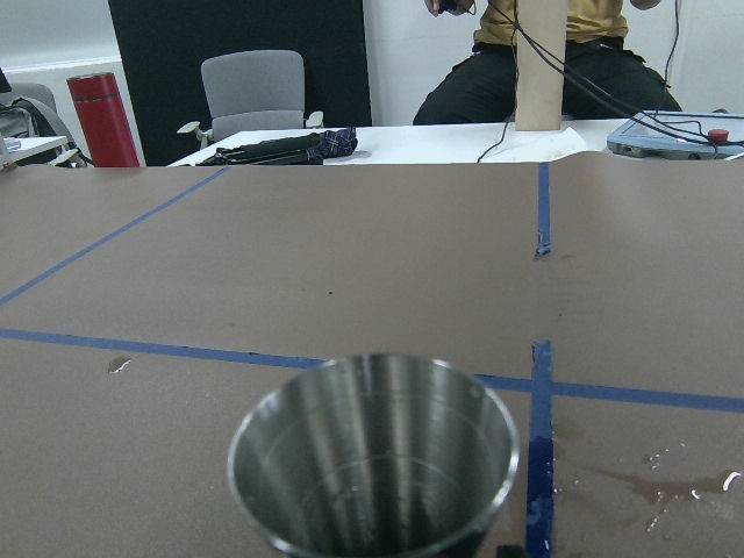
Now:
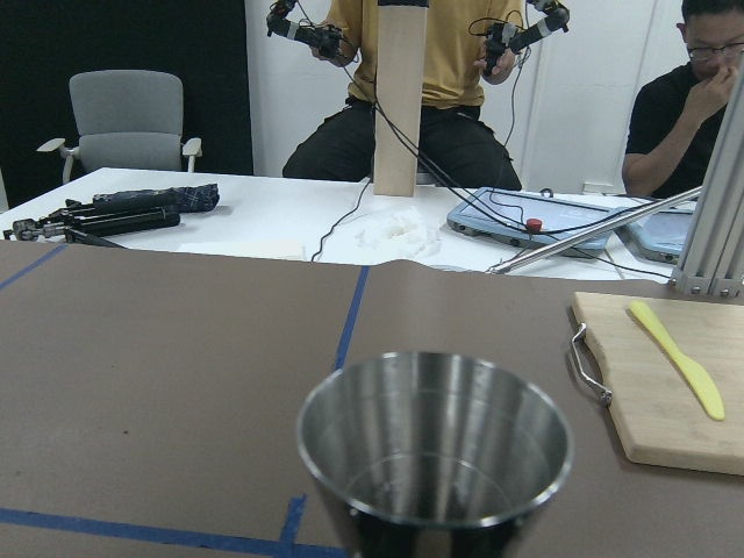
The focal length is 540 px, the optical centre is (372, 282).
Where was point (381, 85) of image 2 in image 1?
[522, 8]
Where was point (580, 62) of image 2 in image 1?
out of view
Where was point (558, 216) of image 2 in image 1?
[742, 129]
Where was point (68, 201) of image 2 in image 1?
[218, 149]
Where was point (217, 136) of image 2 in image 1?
[337, 108]
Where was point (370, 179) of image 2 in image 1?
[508, 120]
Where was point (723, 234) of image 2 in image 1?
out of view
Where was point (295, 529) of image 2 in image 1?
[549, 369]
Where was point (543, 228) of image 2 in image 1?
[730, 138]
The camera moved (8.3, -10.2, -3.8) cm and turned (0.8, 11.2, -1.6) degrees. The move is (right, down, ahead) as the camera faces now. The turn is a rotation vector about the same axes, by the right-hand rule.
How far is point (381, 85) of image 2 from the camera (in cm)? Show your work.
In image 1: (522, 8)
Lens distortion: small
Without the rotation = (522, 8) rotated by (-0.8, -11.2, 1.6) degrees = (419, 29)
Parallax in y = 29 - 85 = -56 px
Pixels from centre = 29 - 282 = -253 px
Depth = (focal length * move down - pixels from centre * move ahead) / parallax = (540 * (-10.2) - (-253) * (-3.8)) / (-56) = (-5508 - 961.4) / (-56) = -6469.4 / (-56) = 115.5 cm
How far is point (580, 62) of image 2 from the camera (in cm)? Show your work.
In image 1: out of view, so can't triangulate
Depth by eye ≈ 226.5 cm
